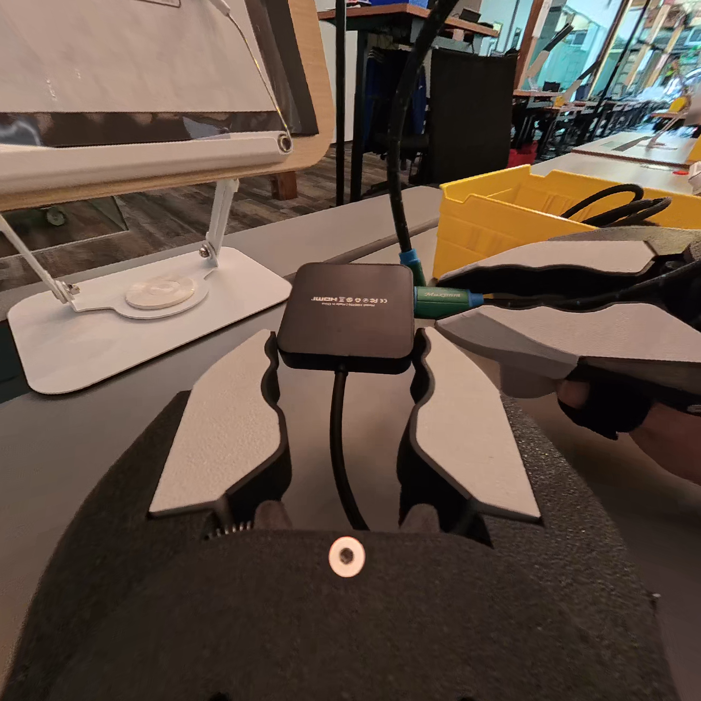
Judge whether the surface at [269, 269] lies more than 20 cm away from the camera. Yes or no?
yes
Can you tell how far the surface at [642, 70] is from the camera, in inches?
~171.8 in
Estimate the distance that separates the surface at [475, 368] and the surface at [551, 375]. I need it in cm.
~4.2 cm
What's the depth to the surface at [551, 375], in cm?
~11.9 cm
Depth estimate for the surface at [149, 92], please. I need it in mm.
~169 mm
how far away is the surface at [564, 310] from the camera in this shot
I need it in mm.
~120 mm
